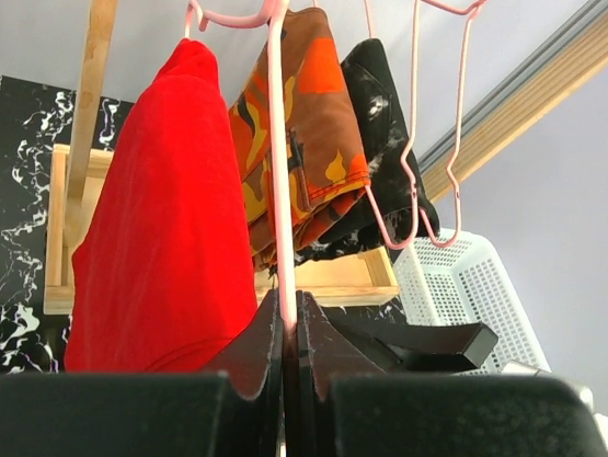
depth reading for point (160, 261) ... 8.3 in
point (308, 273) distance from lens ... 30.3 in
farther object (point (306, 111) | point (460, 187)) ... Point (460, 187)
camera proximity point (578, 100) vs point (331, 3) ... Point (331, 3)
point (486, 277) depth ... 36.4 in
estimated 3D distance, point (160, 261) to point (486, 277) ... 33.8 in
